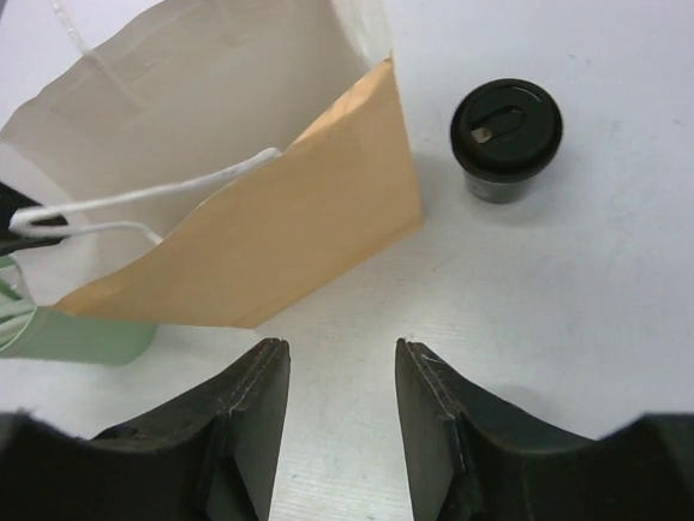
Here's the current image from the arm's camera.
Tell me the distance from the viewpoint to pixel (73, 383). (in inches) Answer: 20.7in
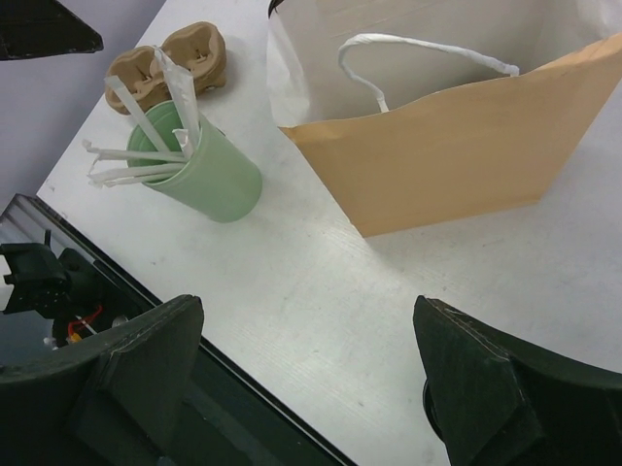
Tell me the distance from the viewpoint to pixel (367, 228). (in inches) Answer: 17.9in
